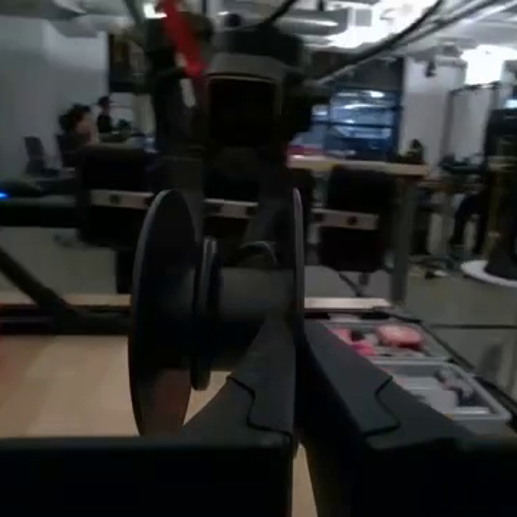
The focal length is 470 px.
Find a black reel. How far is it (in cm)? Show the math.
Pixel: (204, 302)
Endpoints: (132, 312), (302, 312)
Apparent size = 302 - 132 = 170 px
Real size ≈ 4.3 cm
Distance = focal length × real size / apparent size = 470 × 4.3 / 170 = 11.9 cm
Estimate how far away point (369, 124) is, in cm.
488.6
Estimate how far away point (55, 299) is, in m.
0.637
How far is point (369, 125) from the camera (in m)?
4.889
